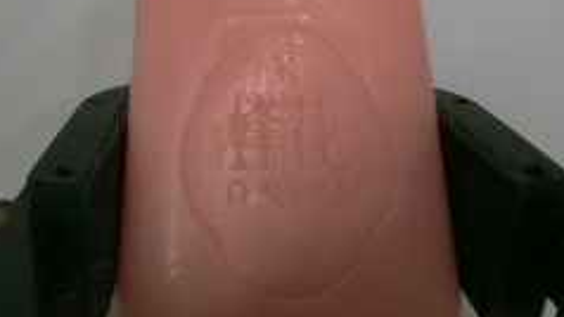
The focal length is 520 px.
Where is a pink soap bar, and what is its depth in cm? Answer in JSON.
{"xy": [290, 280], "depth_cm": 7.0}
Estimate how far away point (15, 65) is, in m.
0.118
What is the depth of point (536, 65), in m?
0.117
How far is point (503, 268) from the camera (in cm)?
6.8
